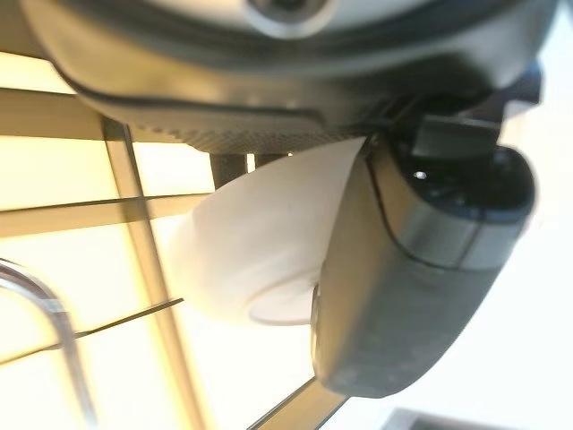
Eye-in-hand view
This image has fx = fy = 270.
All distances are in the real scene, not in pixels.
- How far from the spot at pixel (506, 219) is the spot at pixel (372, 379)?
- Approximately 5.5 cm.
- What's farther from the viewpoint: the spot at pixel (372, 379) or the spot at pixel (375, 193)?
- The spot at pixel (372, 379).
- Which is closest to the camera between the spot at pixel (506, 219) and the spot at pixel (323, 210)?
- The spot at pixel (506, 219).
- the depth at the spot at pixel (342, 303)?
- Approximately 6.5 cm.
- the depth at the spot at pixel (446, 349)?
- Approximately 6.6 cm.
